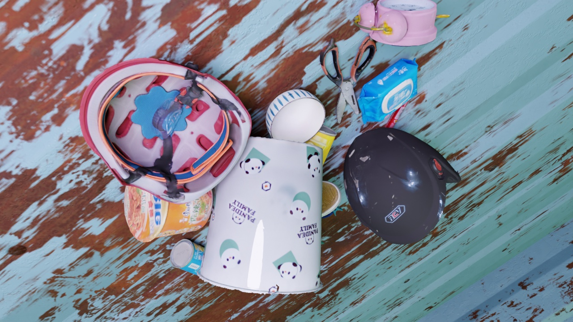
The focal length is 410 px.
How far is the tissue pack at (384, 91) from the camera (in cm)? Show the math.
Opposite edges: (359, 108), (418, 66)
Physical size ≈ 15.4 cm
Apparent size = √((418 − 359)² + (108 − 66)²) = 72 px
Distance = focal length × physical size / apparent size = 410 × 15.4 / 72 = 87.7 cm
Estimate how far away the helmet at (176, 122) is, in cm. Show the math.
Opposite edges: (81, 129), (251, 129)
Physical size ≈ 26.8 cm
Apparent size = 251 − 81 = 170 px
Distance = focal length × physical size / apparent size = 410 × 26.8 / 170 = 64.6 cm
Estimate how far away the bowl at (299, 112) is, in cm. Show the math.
Opposite edges: (265, 115), (325, 115)
Physical size ≈ 11.6 cm
Apparent size = 325 − 265 = 60 px
Distance = focal length × physical size / apparent size = 410 × 11.6 / 60 = 79.3 cm
